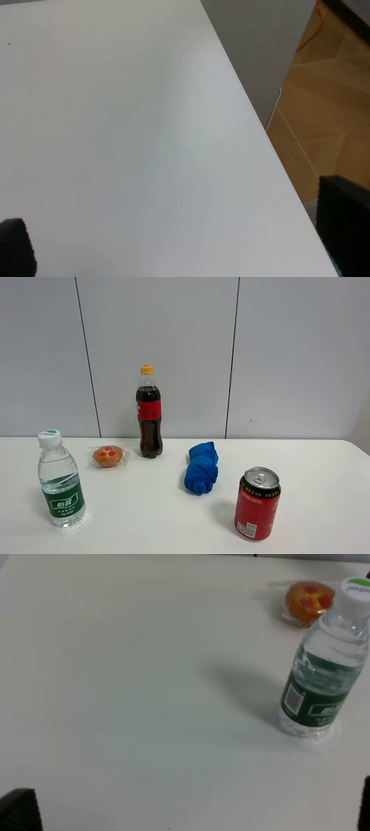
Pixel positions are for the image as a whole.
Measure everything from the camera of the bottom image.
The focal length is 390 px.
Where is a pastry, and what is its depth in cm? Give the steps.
Position in the image: (307, 601)
Opposite edges: (290, 616), (323, 584)
Size in the image = √((323 - 290)² + (616 - 584)²) = 46 px
True size ≈ 6.2 cm
Distance from the camera = focal length · true size / size in the image = 390 · 6.2 / 46 = 52.6 cm
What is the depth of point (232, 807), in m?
0.376
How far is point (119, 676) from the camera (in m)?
0.478
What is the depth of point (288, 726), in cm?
42.6
